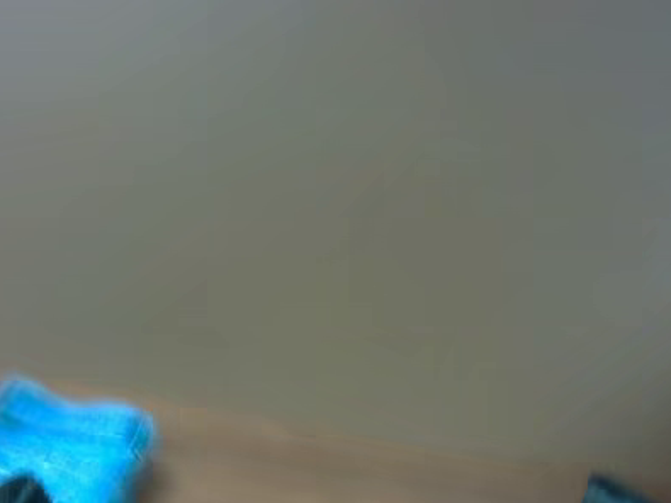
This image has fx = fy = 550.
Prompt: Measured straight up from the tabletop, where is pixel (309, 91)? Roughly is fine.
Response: Its height is 43 cm.

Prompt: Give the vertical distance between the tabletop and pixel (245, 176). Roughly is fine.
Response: It's 32 cm up.

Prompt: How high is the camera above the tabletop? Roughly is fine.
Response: It's 45 cm up.

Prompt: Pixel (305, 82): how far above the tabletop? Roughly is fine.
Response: Its height is 43 cm.

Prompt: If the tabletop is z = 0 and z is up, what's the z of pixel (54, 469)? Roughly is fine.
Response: It's 5 cm up.

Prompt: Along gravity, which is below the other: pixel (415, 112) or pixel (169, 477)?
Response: Pixel (169, 477) is lower.

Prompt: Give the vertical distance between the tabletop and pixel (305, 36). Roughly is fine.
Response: Its height is 48 cm.

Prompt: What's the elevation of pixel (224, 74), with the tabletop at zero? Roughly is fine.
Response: It's 42 cm up.

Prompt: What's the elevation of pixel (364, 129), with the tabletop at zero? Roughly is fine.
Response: It's 40 cm up.

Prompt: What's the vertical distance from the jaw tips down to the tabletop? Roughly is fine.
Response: The drop is 39 cm.

